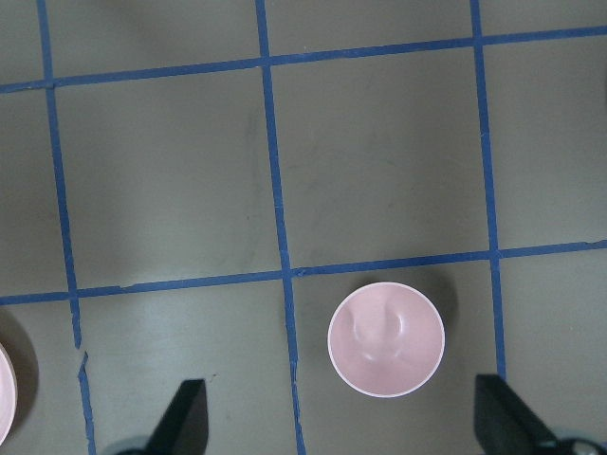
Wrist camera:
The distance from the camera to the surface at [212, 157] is 49 cm.
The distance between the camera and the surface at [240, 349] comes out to 50 cm.
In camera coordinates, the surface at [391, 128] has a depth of 49 cm.
